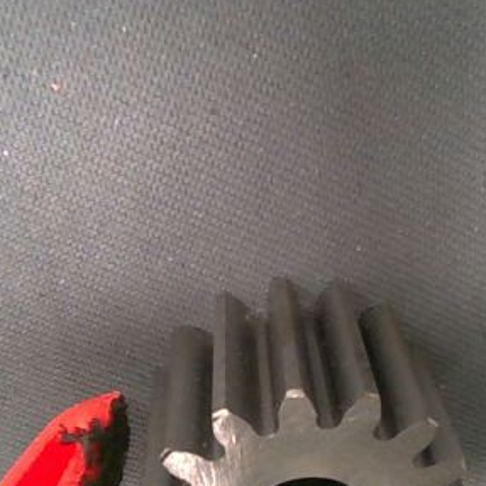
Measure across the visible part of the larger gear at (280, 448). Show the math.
Real size ≈ 3.8 cm
Edges: (147, 460), (452, 434)
Size in pixels = √((452 - 147)² + (460 - 434)²) = 306 px
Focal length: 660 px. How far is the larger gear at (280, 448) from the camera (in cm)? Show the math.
Distance = focal length · real size / size in pixels = 660 · 3.8 / 306 = 8.2 cm
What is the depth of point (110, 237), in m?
0.089
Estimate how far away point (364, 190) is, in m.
0.089
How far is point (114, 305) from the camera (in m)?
0.095
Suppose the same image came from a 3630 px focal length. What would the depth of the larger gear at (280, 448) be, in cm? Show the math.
Distance = focal length · real size / size in pixels = 3630 · 3.8 / 306 = 45.1 cm
